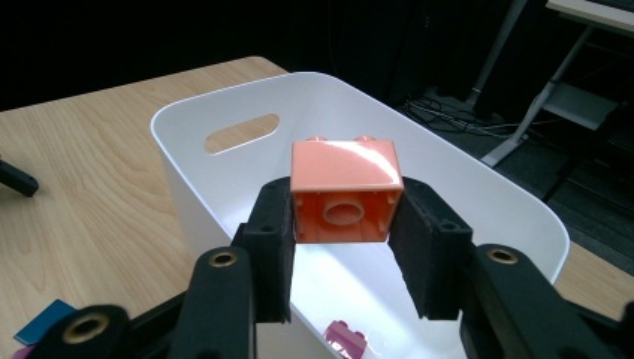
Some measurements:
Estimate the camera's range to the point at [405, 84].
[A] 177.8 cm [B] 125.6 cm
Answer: A
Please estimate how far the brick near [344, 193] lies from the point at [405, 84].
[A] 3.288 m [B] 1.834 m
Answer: B
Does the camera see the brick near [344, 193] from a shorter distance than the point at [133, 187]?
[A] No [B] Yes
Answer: B
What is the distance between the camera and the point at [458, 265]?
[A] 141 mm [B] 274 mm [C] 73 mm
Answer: C
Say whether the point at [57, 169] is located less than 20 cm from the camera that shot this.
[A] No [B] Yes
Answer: A
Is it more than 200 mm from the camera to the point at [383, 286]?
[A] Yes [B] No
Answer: A
